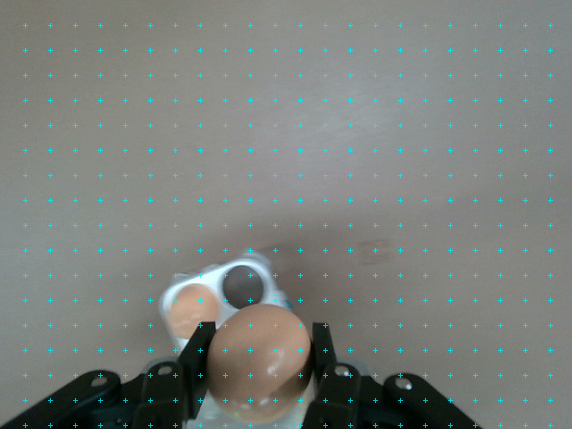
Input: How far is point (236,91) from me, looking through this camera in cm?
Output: 31.9 cm
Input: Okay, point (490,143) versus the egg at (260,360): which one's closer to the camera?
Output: The egg at (260,360)
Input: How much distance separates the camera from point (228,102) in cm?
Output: 32.1 cm
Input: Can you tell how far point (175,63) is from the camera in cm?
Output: 31.8 cm
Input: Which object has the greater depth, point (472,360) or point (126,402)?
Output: Point (472,360)
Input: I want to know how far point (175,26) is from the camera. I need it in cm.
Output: 31.5 cm
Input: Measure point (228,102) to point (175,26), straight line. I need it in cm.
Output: 8.4 cm
